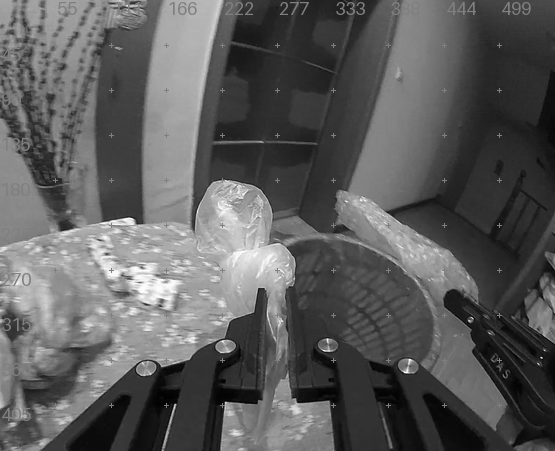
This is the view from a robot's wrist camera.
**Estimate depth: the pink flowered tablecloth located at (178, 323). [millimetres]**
247 millimeters.

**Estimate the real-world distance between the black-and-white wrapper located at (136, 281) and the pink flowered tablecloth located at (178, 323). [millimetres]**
69 millimeters.

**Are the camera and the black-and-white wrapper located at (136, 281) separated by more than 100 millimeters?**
Yes.

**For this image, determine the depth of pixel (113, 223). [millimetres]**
681 millimeters.

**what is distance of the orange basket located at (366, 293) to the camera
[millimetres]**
458 millimeters.

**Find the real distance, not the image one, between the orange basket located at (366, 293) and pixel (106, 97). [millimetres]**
846 millimeters.

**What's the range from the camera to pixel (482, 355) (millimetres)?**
109 millimeters.

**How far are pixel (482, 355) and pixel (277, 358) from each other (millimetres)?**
131 millimeters.

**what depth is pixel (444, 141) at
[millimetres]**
2451 millimeters.

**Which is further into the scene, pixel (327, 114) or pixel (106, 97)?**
Pixel (327, 114).

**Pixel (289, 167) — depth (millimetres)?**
1646 millimeters.

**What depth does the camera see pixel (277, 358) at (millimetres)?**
103 millimeters.

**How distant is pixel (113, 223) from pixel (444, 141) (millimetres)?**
3185 millimeters.

